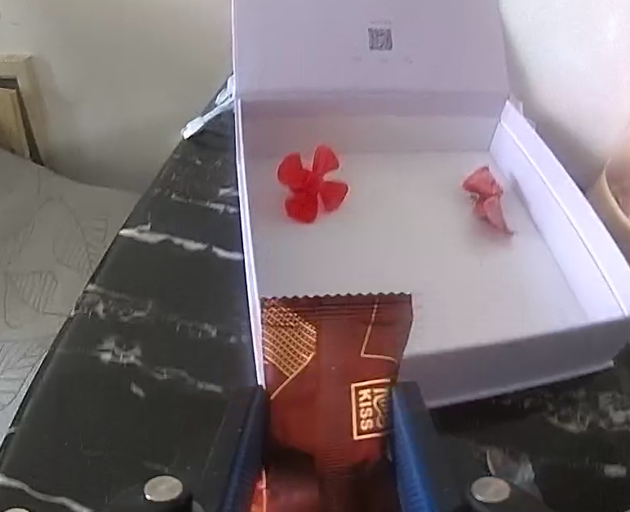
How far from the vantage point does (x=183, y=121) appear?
0.758 metres

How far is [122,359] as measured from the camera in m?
0.267

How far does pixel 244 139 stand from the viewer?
0.372 meters

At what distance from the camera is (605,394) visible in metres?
0.268

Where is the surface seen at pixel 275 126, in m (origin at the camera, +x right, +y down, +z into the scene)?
(-0.030, -0.098, 0.369)

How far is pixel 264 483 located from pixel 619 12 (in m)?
0.403

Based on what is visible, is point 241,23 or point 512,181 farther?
point 512,181

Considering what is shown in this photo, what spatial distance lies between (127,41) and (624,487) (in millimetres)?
787

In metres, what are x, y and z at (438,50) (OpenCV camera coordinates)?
(0.097, -0.163, 0.367)

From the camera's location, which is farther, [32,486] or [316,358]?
[32,486]

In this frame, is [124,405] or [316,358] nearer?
[316,358]

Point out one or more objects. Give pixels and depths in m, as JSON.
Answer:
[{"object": "brown foil snack packet", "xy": [335, 379], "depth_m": 0.120}, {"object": "open white gift box", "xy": [507, 353], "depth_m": 0.231}]

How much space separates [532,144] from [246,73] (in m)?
0.223

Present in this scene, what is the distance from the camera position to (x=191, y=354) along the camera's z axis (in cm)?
27.4

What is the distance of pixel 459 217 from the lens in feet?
1.181

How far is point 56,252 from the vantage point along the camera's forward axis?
26.76 inches

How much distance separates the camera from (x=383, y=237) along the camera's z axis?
1.119 ft

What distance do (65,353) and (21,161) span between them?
67.9cm
